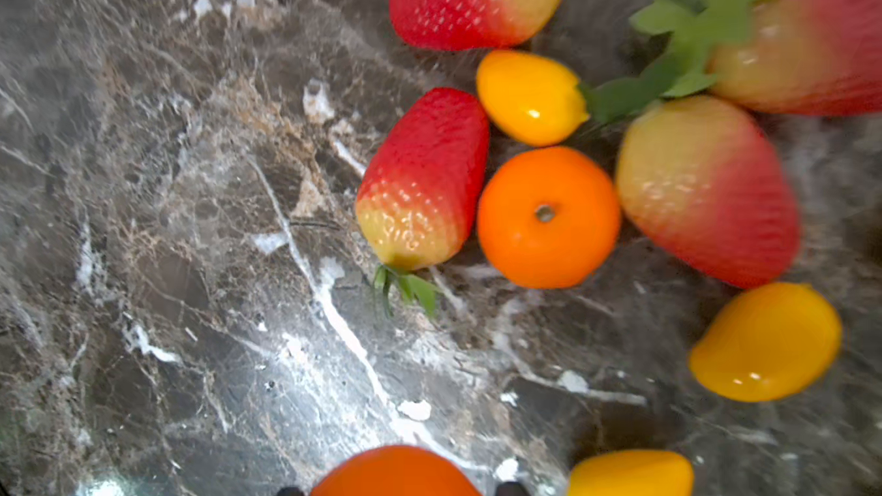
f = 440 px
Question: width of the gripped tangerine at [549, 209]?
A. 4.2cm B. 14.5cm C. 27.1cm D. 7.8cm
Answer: A

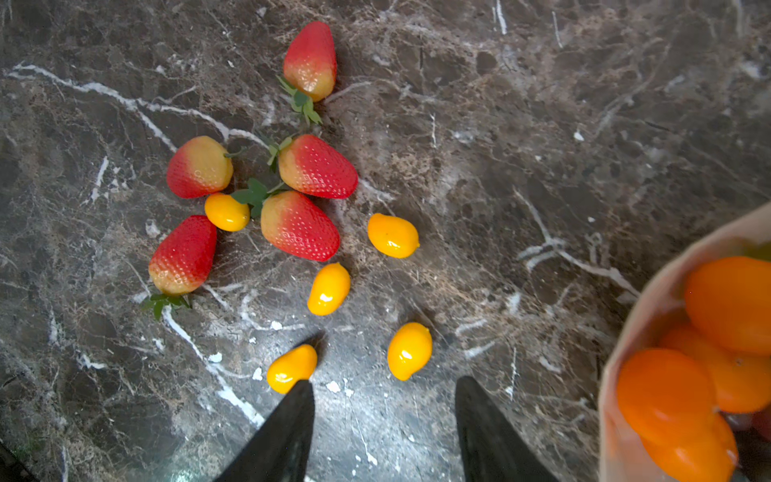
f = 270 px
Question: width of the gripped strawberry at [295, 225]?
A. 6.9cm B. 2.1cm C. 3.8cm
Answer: C

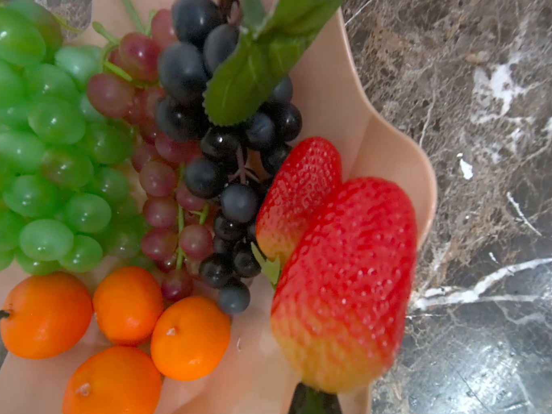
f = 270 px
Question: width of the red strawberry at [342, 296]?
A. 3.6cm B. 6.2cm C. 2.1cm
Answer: A

